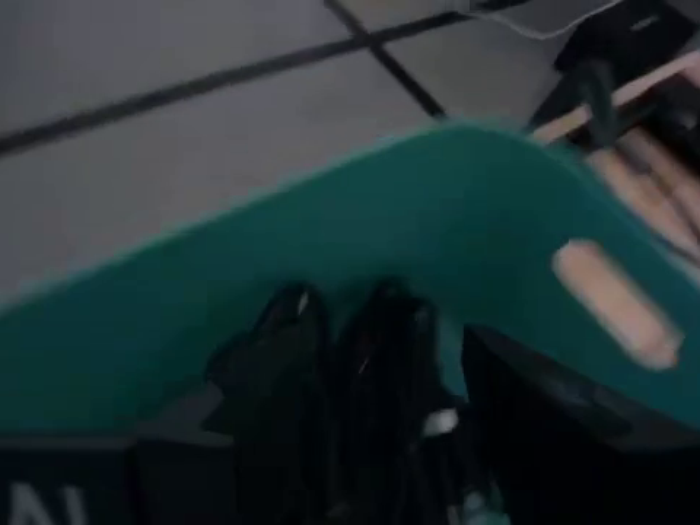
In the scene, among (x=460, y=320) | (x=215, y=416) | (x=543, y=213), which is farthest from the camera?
(x=460, y=320)

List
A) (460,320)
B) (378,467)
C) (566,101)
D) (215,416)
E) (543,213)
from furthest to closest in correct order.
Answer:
(566,101) > (460,320) > (543,213) > (378,467) > (215,416)

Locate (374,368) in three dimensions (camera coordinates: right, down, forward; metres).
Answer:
(0.009, 0.042, 0.185)

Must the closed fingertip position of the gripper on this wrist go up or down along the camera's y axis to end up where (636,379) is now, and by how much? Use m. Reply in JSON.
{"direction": "down", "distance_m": 0.029}

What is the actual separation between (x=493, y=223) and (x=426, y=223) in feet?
0.102

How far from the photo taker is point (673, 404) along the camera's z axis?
18.3 centimetres

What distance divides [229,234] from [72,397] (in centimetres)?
7.1

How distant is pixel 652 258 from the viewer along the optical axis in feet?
0.586

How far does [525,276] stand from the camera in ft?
0.729

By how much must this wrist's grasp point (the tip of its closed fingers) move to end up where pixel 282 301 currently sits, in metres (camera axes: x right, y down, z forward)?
(-0.036, -0.006, 0.070)

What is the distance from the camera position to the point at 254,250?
15.5 cm

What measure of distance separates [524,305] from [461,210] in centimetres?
5.7

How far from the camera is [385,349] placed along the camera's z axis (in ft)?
0.619

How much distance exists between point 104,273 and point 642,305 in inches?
7.54

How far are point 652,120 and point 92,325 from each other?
1.545 ft

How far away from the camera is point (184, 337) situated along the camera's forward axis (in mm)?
164

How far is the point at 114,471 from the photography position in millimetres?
33

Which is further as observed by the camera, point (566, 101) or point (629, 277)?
point (566, 101)

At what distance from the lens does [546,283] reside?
215mm

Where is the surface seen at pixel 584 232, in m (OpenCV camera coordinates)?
(0.097, -0.012, 0.195)

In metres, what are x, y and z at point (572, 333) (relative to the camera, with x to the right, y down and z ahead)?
(0.101, 0.032, 0.212)

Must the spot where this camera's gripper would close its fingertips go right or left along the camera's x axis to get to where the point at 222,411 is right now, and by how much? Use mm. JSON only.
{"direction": "left", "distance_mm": 28}

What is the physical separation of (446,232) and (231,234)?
12.0 centimetres

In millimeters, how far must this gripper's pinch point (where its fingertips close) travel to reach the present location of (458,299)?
159

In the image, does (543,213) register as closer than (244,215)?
No

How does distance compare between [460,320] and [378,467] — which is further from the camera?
[460,320]

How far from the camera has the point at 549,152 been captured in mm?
191
